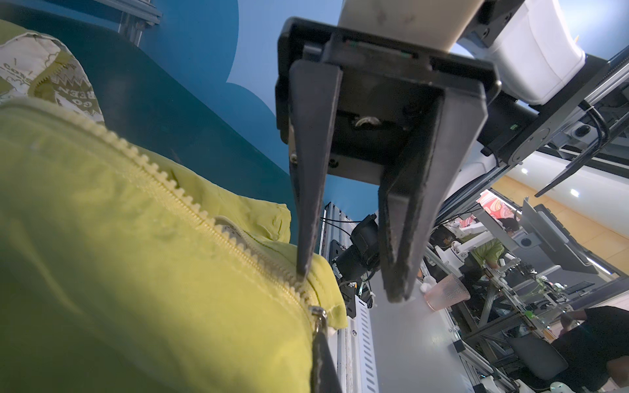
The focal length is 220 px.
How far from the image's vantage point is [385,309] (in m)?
0.537

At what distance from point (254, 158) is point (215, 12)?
1.125ft

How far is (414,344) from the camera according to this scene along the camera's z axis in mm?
521

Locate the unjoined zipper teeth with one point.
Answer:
(163,176)

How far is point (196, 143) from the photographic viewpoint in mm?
467

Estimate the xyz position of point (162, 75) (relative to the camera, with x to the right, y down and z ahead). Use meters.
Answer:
(-0.383, -0.340, 0.572)

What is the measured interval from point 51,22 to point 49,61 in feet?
0.890

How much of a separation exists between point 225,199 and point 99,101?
0.259 m

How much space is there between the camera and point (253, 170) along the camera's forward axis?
1.829 ft

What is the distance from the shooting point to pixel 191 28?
565 millimetres

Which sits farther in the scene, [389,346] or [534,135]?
[389,346]

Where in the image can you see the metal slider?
(318, 311)

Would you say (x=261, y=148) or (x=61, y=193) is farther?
(x=261, y=148)

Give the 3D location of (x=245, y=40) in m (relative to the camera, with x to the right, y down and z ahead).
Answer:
(-0.169, -0.424, 0.573)

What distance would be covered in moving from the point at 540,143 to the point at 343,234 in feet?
1.418

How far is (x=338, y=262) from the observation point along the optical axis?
1.555ft

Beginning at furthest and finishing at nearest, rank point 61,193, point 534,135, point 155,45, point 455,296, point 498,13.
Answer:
point 455,296
point 155,45
point 534,135
point 498,13
point 61,193

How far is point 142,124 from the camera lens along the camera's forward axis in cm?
39.5

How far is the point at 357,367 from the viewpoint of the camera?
0.355 metres
